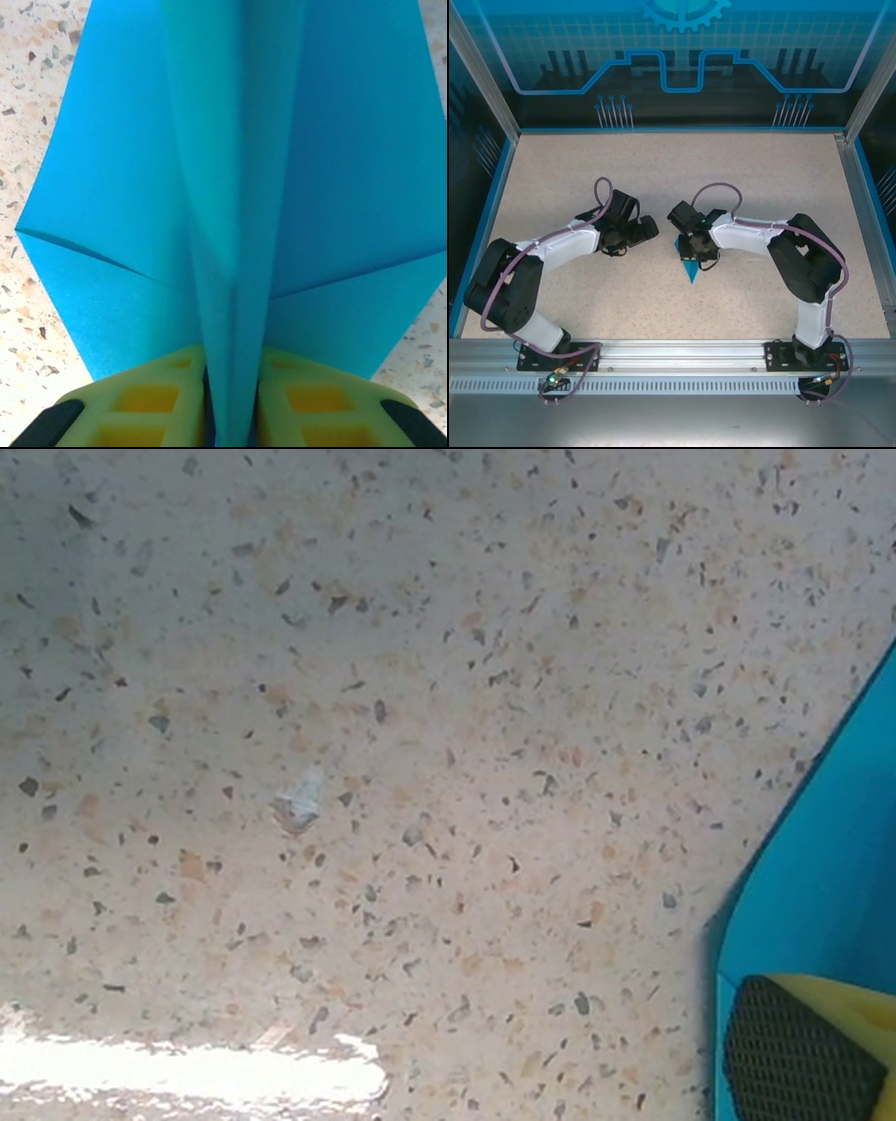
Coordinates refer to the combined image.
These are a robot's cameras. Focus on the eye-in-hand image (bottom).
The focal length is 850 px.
<question>Is the separation between the plane at (893, 832) and the tool tip below 30 centimeters?</question>
<answer>Yes</answer>
